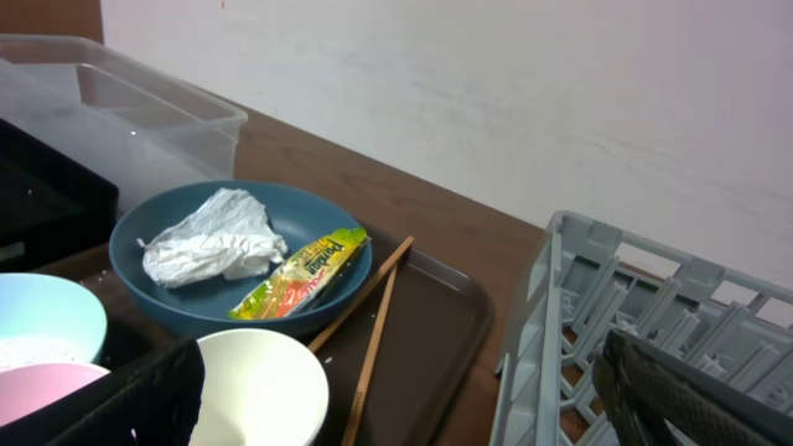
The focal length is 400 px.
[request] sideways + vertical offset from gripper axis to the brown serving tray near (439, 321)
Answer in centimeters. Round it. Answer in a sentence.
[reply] The alignment correction needed for the brown serving tray near (439, 321) in gripper coordinates is 4 centimetres right and 16 centimetres down.
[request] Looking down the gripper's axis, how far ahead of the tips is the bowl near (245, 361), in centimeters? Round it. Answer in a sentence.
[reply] Counting only the direction the gripper points, the bowl near (245, 361) is ahead of the jaw tips by 8 centimetres.
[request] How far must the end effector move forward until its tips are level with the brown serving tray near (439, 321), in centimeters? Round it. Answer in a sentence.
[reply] Ignoring sideways offset, the brown serving tray is ahead of the fingertips along the gripper's pointing direction by 22 centimetres.
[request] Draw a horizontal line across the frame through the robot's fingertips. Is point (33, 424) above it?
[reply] No.
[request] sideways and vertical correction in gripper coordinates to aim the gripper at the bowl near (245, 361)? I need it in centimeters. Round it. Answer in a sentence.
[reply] In the gripper frame, pointing the fingers straight at the bowl near (245, 361) calls for a shift of 7 centimetres left and 7 centimetres down.
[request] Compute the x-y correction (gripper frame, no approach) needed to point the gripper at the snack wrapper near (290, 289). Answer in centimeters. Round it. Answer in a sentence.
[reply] Aligning the claw with the snack wrapper near (290, 289) in the tool frame takes 8 centimetres left and 11 centimetres down.
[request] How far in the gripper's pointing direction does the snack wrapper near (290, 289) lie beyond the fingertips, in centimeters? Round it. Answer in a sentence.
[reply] The axial distance from the jaws to the snack wrapper near (290, 289) is 20 centimetres.
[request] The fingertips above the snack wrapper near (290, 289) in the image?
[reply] No.
